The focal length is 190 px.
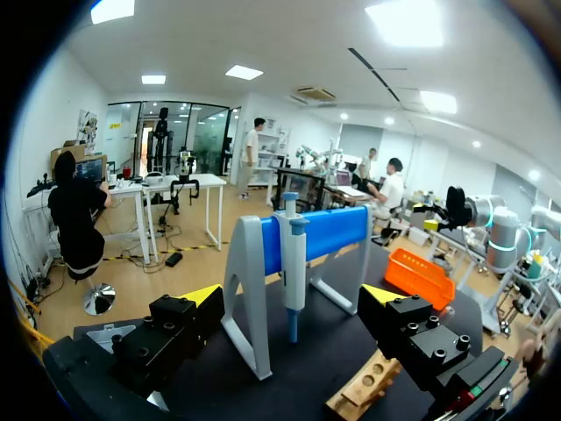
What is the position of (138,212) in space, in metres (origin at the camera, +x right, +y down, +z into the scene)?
(-1.270, -0.059, 1.175)

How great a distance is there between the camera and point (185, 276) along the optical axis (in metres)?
1.402

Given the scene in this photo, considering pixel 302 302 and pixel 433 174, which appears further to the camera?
pixel 433 174

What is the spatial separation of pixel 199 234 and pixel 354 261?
6.553 ft

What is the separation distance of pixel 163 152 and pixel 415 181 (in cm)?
573.9

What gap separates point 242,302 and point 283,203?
1.375 m

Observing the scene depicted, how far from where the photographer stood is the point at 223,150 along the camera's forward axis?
5314 millimetres

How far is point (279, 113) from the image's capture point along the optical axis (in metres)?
4.495

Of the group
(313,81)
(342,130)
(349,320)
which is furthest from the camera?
(342,130)

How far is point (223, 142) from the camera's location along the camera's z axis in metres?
5.209

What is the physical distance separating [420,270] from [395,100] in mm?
3584

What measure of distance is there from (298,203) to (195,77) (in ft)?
12.709

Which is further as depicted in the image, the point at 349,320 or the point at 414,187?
the point at 414,187

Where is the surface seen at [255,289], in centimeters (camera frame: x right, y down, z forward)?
(-3.9, 8.0, 20.0)

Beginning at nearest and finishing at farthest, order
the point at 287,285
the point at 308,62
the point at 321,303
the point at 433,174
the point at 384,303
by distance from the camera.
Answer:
the point at 384,303, the point at 287,285, the point at 321,303, the point at 308,62, the point at 433,174

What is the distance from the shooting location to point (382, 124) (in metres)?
4.366

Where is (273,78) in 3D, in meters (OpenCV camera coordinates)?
(-0.345, -2.867, 2.977)

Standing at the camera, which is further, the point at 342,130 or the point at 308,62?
the point at 342,130

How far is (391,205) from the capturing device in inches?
91.50

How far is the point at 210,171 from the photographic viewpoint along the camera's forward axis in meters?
5.317

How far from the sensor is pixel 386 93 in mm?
2499

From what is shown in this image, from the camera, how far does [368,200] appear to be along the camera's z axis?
2393 mm

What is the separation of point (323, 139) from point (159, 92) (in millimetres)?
5449
